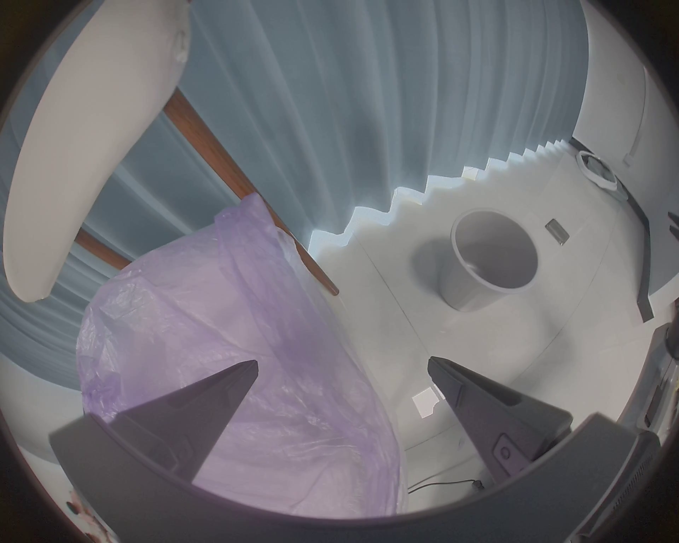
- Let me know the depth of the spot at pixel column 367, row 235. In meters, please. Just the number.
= 0.712
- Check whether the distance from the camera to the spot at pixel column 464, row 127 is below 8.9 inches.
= no
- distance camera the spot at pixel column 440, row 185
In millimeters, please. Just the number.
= 746
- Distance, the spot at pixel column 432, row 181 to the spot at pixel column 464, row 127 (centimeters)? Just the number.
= 29.8
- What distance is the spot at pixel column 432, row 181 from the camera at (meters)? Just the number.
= 0.762
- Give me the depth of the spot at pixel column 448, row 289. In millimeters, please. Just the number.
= 466
